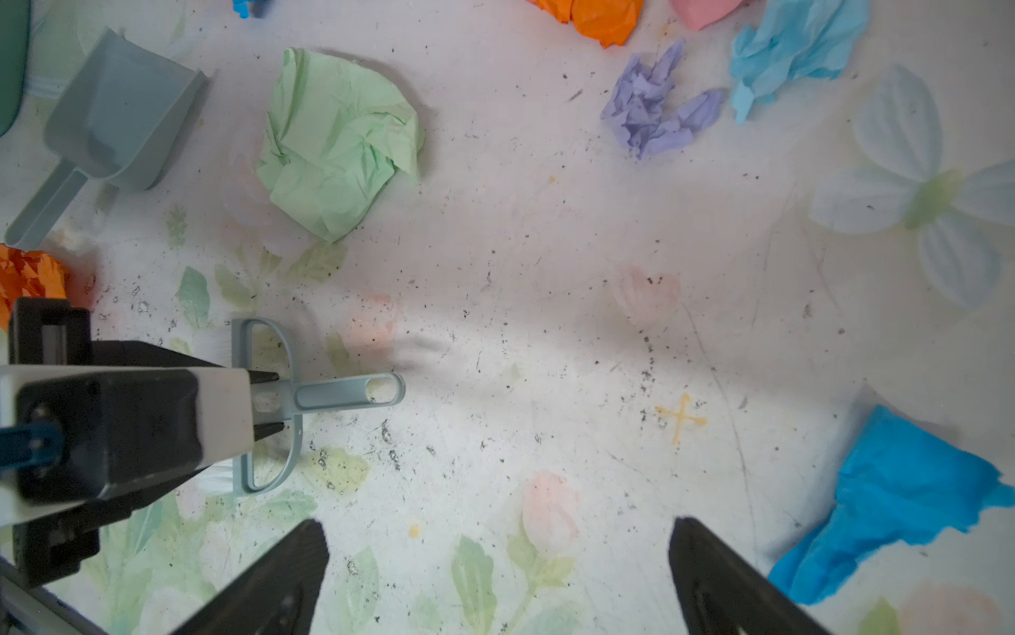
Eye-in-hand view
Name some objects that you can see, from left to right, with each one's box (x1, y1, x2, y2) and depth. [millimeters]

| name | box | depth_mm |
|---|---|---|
| grey dustpan | [4, 29, 205, 250] | 318 |
| green crumpled paper | [255, 49, 423, 242] | 238 |
| blue crumpled paper | [601, 39, 725, 159] | 181 |
| blue crumpled paper | [730, 0, 870, 123] | 176 |

